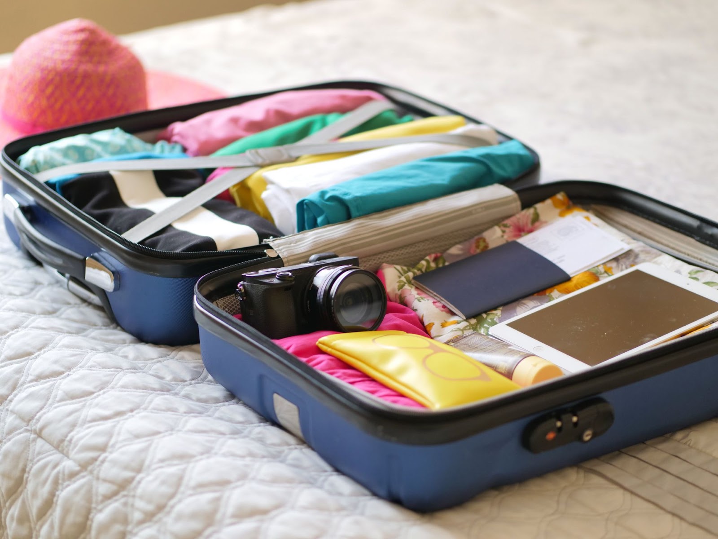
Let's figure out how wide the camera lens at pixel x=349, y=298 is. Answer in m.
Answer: Around 0.057m across.
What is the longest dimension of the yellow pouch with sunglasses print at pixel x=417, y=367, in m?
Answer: 0.162m.
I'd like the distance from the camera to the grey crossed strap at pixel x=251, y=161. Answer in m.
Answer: The depth is 1.272m.
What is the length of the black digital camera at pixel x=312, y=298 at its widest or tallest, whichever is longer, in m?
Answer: About 0.123m.
